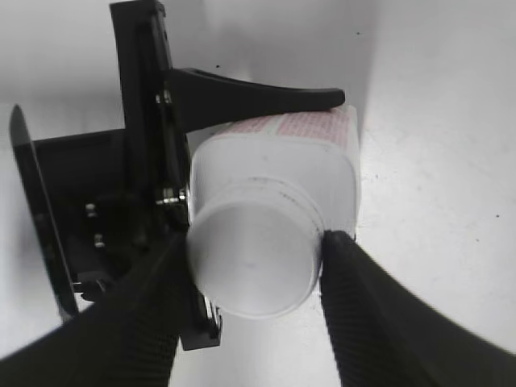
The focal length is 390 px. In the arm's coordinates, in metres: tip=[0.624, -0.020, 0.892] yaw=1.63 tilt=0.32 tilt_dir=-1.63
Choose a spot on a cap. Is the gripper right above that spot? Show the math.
Cap: at (251, 260)
Spot straight below the gripper: (255, 261)
Gap right in the image ≈ 0.003 m
Gap up in the image ≈ 0.009 m
Image right, in the arm's axes = (cos(yaw), sin(yaw)) = (cos(1.63), sin(1.63)) = (-0.059, 0.998)
Image up, in the arm's axes = (-sin(yaw), cos(yaw)) = (-0.998, -0.059)
Move = gap right * image right + gap up * image up = 0.003 * (-0.059, 0.998) + 0.009 * (-0.998, -0.059) = (-0.009, 0.002) m
New position = tip + move = (0.624, -0.020) + (-0.009, 0.002) = (0.615, -0.018) m
Distance to move = sqrt((-0.009)^2 + 0.002^2) = 0.009 m
Lined up (within 0.02 m)? 0.009 < 0.02, so yes
